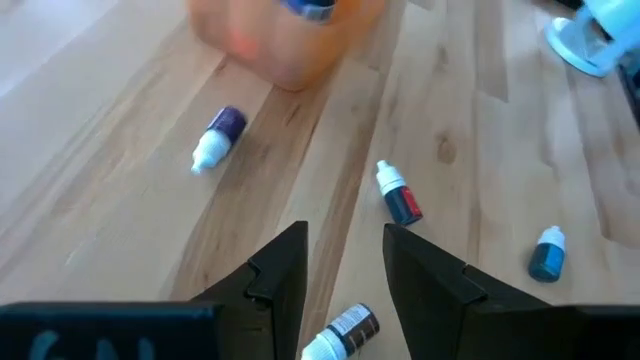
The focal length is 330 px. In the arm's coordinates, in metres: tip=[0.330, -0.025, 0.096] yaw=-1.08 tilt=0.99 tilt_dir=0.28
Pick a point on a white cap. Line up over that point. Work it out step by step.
White cap: pixel (390, 178)
Spot straight below the gripper: (291, 306)
Gap right in the picture ≈ 0.060 m
Gap up in the picture ≈ 0.084 m
Picture right, in the arm's axes = (cos(yaw), sin(yaw)) = (cos(-1.08), sin(-1.08)) = (0.471, -0.882)
Picture up, in the arm's axes = (-sin(yaw), cos(yaw)) = (0.882, 0.471)
Move = gap right · picture right + gap up · picture up = 0.060 · (0.471, -0.882) + 0.084 · (0.882, 0.471) = (0.102, -0.013) m
Goal = tip + move = (0.330, -0.025) + (0.102, -0.013) = (0.432, -0.038) m
Distance to move = √(0.102² + (-0.013)²) = 0.103 m
Lined up before moving (within 0.02 m)? 0.103 ≥ 0.02, so no
